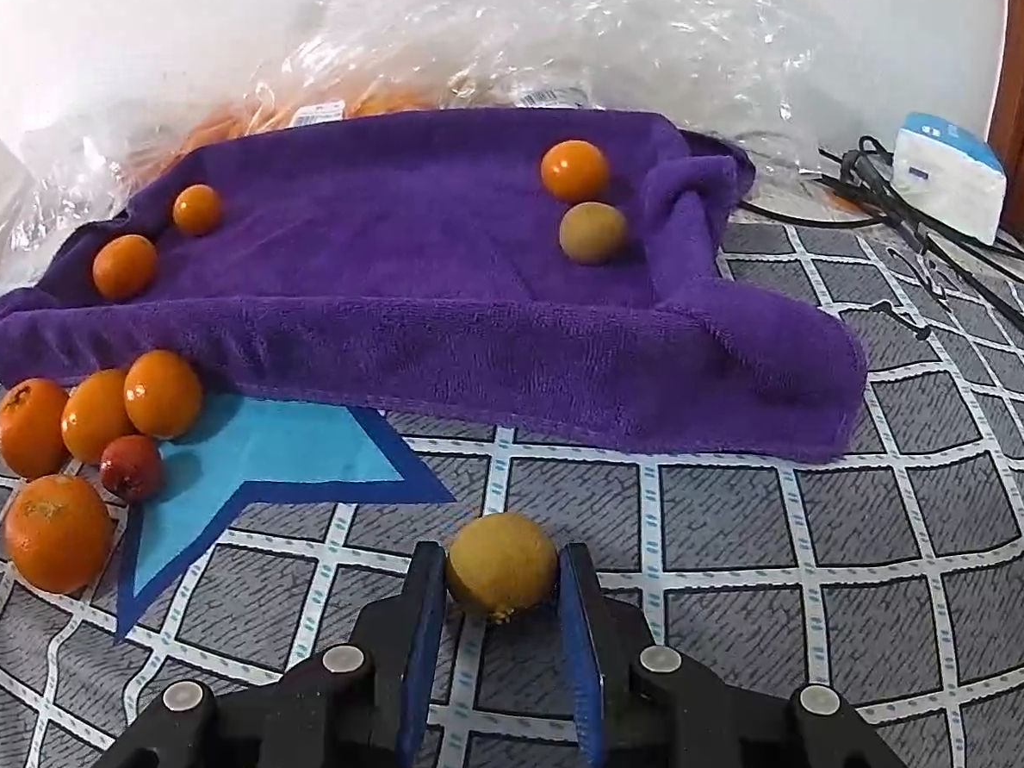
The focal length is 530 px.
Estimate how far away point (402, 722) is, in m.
0.066
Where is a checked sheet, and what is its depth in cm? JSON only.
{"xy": [707, 552], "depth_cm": 12.6}
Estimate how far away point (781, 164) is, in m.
0.281
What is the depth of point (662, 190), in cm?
19.1
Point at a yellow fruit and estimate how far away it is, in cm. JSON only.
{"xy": [502, 564], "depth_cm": 10.7}
